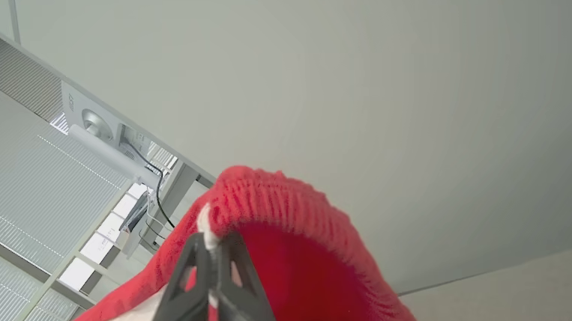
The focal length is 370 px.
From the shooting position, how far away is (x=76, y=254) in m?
1.612

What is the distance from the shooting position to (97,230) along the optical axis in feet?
5.565

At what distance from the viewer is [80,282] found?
5.212 ft

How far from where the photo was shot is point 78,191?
1758 millimetres

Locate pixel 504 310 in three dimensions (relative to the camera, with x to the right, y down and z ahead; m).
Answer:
(0.211, 0.148, 0.399)

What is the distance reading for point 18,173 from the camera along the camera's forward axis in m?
1.651

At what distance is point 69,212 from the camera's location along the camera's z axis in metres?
1.696

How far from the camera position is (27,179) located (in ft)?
5.448

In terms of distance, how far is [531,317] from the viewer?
0.372 m

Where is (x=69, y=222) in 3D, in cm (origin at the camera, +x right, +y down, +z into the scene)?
(-107.9, 31.2, 167.9)

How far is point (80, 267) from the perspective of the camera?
1.614m
